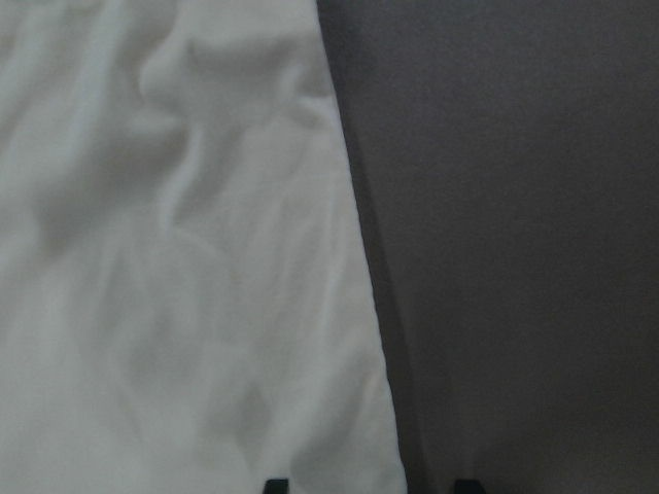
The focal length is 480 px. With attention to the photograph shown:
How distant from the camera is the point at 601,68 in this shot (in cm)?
13.8

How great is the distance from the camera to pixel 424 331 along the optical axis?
149 mm

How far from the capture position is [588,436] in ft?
0.474

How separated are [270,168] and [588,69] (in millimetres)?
98

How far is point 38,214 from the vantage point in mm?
156

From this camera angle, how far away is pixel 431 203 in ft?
0.479

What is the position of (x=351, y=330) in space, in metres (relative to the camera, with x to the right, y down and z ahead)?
(0.007, 0.027, 0.149)

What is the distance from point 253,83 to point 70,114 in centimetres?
6.1

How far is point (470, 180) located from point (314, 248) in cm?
5.2

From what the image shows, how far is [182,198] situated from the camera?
0.151 m

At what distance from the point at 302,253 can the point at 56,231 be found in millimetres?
81

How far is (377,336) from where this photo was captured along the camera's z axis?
0.488 feet

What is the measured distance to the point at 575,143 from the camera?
0.459ft

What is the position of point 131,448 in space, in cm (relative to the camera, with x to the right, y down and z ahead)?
(-6.4, 6.5, 15.2)

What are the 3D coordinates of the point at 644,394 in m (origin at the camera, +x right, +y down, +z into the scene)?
(0.094, 0.045, 0.142)

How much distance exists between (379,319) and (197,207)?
0.068m

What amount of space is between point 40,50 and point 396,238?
0.429 ft

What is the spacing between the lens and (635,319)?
0.462 feet
